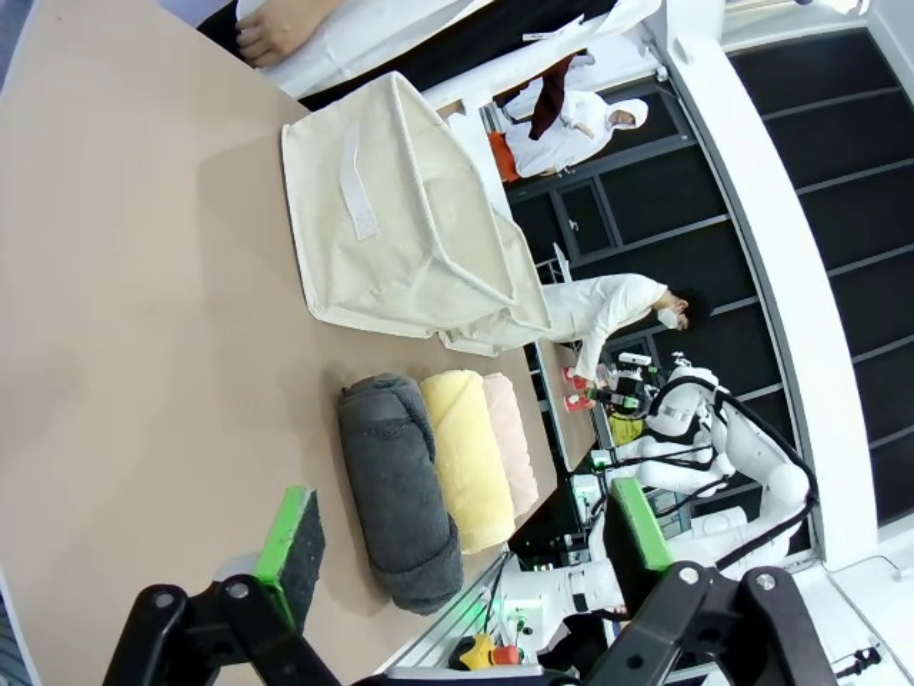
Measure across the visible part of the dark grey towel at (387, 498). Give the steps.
True size ≈ 7.4 cm
Edge pixels: (356, 506), (439, 486)
Apparent size = √((439 - 356)² + (506 - 486)²) = 85 px
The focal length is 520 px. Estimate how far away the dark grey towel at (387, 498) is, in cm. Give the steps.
Depth = focal length × true size / apparent size = 520 × 7.4 / 85 = 45.3 cm
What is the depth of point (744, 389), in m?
4.00
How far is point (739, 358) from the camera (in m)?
4.02
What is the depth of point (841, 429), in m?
3.37
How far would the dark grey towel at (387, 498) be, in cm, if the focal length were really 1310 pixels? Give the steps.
Depth = focal length × true size / apparent size = 1310 × 7.4 / 85 = 114.0 cm
